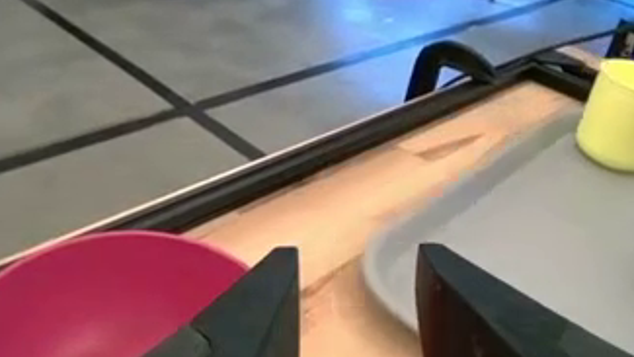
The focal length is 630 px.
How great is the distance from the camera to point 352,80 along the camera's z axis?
2937 mm

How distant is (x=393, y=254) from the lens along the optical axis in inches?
18.80

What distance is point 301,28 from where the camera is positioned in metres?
3.408

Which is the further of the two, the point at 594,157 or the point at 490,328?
the point at 594,157

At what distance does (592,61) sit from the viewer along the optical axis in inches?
34.97

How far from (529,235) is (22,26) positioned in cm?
294.5

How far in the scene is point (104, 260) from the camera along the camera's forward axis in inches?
13.09

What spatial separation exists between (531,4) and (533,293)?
441.4cm

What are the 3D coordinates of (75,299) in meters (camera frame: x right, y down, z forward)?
(-0.126, 0.063, 0.327)

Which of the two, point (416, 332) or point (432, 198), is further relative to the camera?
point (432, 198)

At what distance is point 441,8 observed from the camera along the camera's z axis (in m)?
4.087

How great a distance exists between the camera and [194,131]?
91.56 inches

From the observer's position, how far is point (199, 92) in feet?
8.532

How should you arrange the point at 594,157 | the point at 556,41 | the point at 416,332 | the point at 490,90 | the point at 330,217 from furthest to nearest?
1. the point at 556,41
2. the point at 490,90
3. the point at 594,157
4. the point at 330,217
5. the point at 416,332

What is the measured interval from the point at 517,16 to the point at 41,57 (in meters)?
2.980

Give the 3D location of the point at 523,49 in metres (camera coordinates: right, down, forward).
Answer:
(1.190, -0.742, 3.636)

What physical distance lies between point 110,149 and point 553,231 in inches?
72.67

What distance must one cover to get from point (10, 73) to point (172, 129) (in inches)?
30.11

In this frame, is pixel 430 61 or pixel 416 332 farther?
pixel 430 61

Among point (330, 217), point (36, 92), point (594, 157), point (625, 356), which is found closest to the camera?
point (625, 356)

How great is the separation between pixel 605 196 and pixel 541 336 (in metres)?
0.580

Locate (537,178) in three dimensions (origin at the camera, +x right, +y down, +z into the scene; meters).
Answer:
(0.210, 0.000, 0.606)

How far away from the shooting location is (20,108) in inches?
89.73
